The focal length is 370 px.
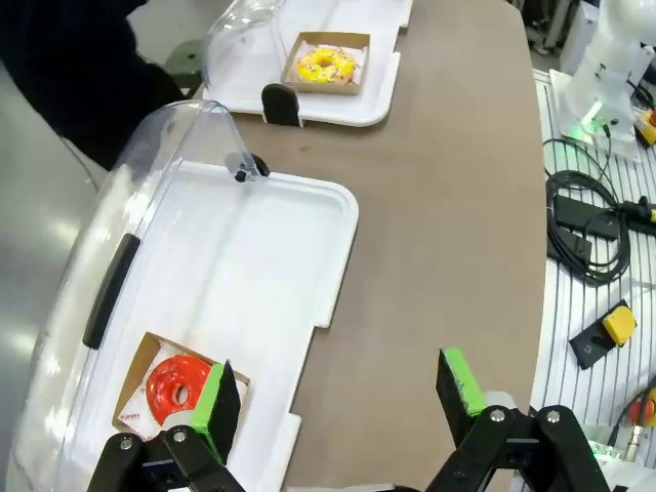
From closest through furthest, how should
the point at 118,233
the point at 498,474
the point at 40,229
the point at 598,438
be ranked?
the point at 118,233 < the point at 498,474 < the point at 598,438 < the point at 40,229

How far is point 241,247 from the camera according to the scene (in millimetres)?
461

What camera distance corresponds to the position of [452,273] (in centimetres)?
43.2

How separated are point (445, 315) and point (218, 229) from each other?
0.999ft

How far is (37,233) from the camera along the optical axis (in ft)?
5.286

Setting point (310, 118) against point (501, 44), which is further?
point (501, 44)

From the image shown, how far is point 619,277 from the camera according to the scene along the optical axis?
21.43 inches

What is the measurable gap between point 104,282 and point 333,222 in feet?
0.928

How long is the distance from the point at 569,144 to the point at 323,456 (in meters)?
0.764

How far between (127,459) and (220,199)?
44.4 centimetres

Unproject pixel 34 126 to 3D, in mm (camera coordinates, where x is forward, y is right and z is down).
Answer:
(2004, -2150, -916)

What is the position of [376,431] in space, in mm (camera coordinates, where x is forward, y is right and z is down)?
(368, 54, 195)

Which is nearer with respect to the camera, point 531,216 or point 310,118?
point 531,216

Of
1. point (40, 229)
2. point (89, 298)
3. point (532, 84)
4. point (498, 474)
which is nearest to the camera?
point (89, 298)

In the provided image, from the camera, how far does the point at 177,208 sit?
49.4 centimetres

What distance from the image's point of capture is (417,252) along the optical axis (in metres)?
0.447

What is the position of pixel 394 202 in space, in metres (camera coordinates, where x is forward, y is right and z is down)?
(0.476, 0.087, -0.064)

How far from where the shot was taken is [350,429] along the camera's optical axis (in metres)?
0.371

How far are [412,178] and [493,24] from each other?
1.562 ft

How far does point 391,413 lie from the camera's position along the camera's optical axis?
1.231 ft

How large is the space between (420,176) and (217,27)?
1.136ft

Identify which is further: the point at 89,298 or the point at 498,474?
the point at 498,474

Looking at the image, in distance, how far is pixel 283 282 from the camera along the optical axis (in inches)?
17.22
